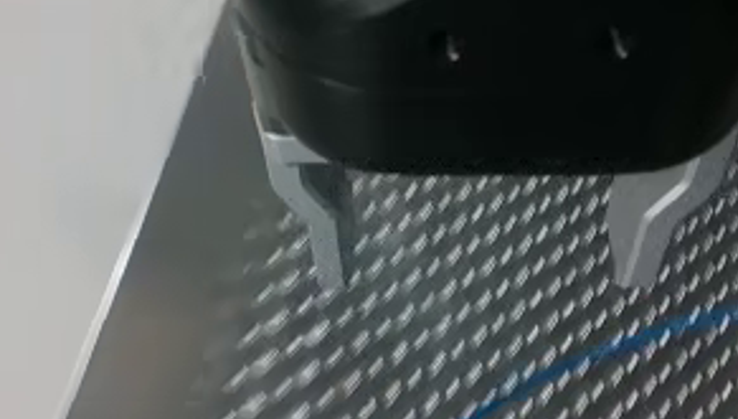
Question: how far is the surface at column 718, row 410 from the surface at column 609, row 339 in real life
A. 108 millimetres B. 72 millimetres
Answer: B.

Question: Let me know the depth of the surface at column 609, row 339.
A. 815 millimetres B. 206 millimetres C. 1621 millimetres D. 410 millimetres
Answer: D.

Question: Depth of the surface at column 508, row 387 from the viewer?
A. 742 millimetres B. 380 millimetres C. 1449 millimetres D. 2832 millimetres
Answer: B.

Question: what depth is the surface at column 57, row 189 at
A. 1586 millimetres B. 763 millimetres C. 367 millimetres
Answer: C.

